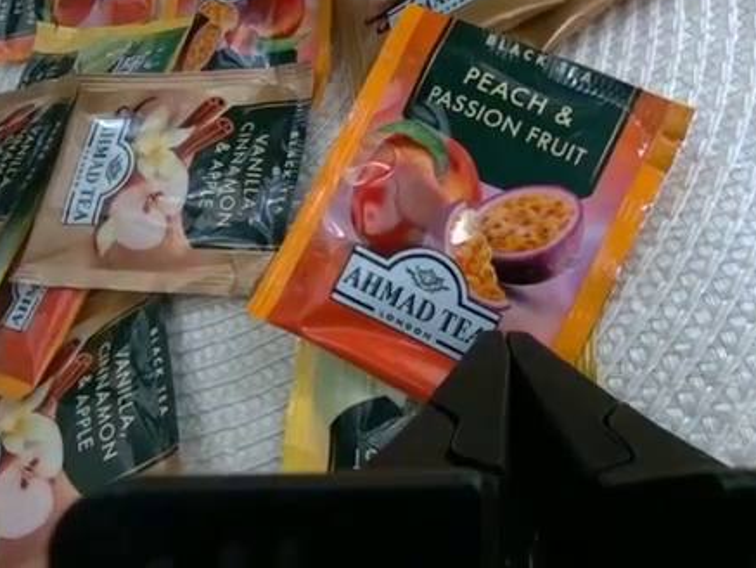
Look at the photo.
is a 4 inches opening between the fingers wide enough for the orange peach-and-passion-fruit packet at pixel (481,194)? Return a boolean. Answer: true
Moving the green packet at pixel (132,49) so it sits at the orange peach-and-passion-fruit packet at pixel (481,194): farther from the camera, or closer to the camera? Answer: closer
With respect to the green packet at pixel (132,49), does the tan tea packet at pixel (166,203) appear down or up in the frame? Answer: down
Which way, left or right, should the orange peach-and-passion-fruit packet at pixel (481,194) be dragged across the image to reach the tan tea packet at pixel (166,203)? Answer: left
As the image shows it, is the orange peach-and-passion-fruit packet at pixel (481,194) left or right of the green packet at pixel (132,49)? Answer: right
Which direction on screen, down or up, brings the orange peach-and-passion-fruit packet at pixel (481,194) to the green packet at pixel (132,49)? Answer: up
